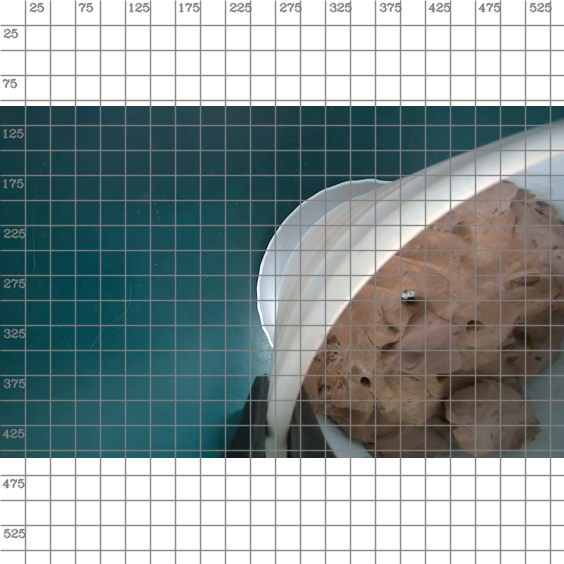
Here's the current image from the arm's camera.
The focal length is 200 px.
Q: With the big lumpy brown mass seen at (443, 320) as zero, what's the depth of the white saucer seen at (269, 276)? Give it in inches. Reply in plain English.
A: Estimated 4.4 in.
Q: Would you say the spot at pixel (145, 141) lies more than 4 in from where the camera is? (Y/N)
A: Y
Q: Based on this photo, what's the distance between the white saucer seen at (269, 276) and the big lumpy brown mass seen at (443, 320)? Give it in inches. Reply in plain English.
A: Straight line: 6.0 in.
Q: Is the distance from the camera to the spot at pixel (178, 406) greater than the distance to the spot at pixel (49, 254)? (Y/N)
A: Y
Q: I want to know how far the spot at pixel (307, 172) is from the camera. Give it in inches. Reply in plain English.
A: Maybe 8.0 in.
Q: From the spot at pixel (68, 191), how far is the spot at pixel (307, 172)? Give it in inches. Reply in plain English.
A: That's roughly 10.0 in.
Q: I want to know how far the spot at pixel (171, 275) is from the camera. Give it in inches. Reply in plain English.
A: Approximately 9.1 in.
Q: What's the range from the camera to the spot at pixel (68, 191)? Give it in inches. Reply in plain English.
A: 8.3 in, roughly.
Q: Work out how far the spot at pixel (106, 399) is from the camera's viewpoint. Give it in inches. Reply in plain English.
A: About 10.9 in.
